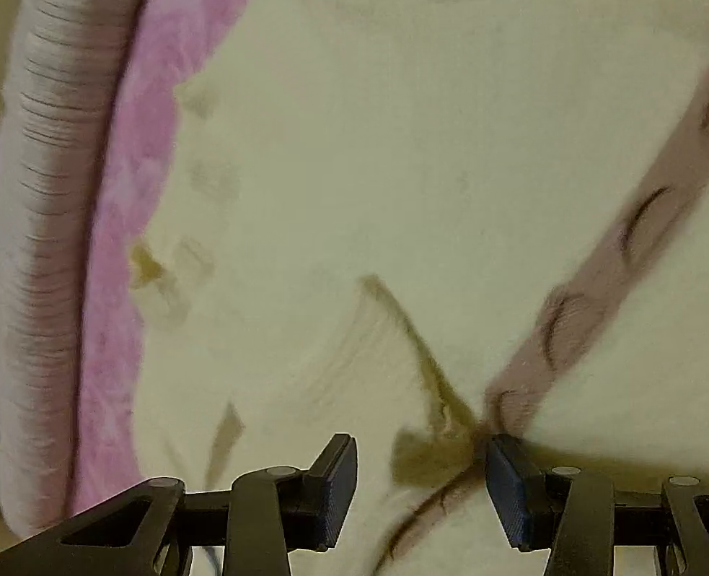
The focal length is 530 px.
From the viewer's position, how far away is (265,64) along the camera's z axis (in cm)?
24.9

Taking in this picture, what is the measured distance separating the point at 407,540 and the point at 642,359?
0.354 feet

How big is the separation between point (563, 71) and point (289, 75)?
0.448 ft

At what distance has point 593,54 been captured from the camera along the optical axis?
124 mm

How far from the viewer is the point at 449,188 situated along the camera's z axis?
0.543 feet

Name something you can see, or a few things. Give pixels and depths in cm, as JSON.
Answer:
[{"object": "quilt", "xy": [48, 180], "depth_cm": 48.6}, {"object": "sweater", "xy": [452, 144], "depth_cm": 16.4}, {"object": "pinkish-brown button strip", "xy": [654, 224], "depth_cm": 11.5}]

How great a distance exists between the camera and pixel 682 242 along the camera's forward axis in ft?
0.36

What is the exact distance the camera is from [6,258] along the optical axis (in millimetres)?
551

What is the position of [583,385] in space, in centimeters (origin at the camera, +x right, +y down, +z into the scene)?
(6.0, 2.5, 13.2)

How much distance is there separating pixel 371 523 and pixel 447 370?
0.07 m

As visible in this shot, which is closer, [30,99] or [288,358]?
[288,358]

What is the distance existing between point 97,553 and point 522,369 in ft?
0.39

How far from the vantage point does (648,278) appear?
11.7 cm

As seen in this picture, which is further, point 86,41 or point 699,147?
point 86,41

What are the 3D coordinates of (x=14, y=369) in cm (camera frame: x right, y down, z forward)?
(-46.9, 10.0, 63.2)

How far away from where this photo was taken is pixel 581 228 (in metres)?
0.13

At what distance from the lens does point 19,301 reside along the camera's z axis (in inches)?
22.32
